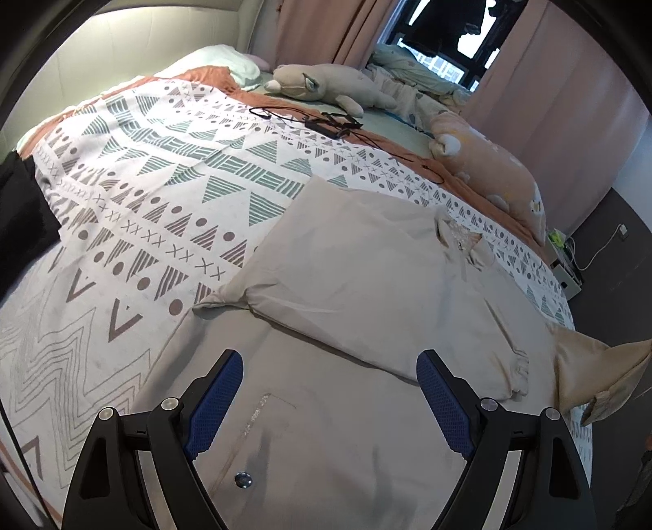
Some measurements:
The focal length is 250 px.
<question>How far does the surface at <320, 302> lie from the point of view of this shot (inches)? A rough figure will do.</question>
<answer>11 in from the camera.</answer>
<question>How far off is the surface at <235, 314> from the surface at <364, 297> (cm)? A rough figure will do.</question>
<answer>Roughly 15 cm in a straight line.</answer>
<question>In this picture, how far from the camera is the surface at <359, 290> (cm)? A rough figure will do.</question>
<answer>I'd estimate 31 cm.</answer>
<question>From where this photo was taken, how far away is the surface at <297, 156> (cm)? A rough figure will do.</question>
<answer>Looks like 47 cm.</answer>
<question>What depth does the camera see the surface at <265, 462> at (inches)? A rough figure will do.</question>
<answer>6 in or so.</answer>
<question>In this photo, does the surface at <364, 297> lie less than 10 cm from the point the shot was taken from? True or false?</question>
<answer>False</answer>
